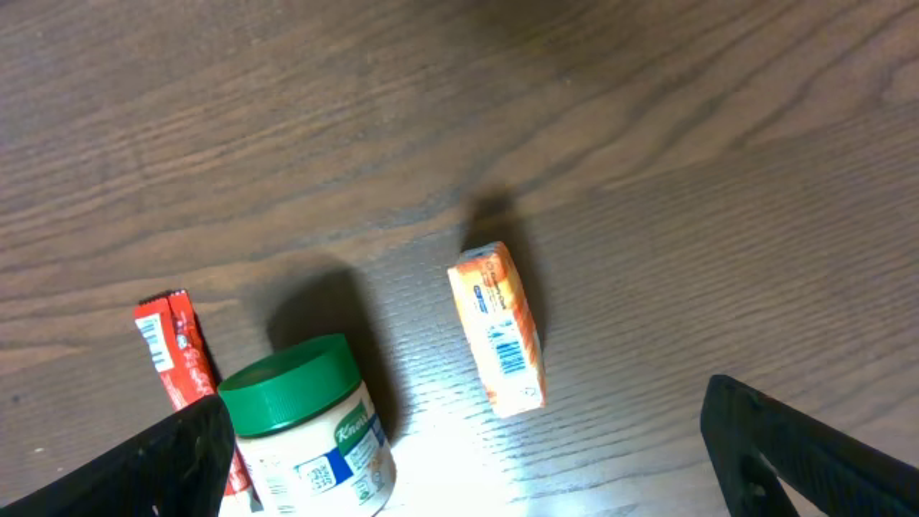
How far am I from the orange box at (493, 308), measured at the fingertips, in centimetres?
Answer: 11.3 cm
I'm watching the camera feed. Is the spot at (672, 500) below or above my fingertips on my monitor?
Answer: Below
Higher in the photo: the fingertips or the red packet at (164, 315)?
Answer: The red packet at (164, 315)
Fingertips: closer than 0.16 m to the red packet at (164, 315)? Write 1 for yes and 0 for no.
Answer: 0
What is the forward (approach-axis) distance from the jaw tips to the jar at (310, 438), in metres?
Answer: 0.083 m
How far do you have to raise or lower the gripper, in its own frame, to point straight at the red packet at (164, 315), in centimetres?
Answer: Down 7.2 cm
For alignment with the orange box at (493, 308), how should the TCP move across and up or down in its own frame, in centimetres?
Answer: Right 1.6 cm, then down 3.5 cm
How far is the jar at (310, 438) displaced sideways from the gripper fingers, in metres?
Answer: Left 0.065 m
